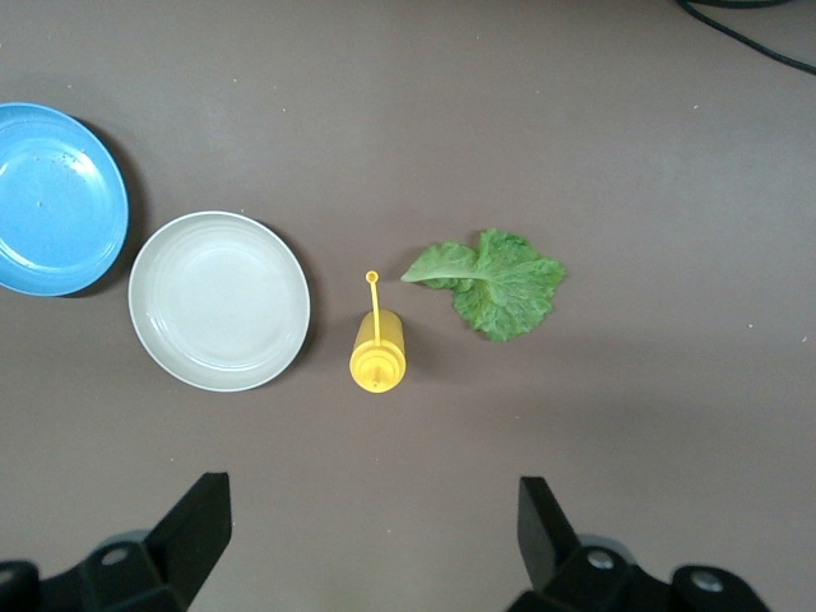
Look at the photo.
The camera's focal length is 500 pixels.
gripper needs to avoid the lettuce leaf — move left or right? -> left
Will moving the gripper forward by 50 cm overshoot the lettuce leaf at the fingertips? Yes or no? -> yes
Getting the lettuce leaf to the yellow squeeze bottle means moving it which way on screen, right or left? -> left
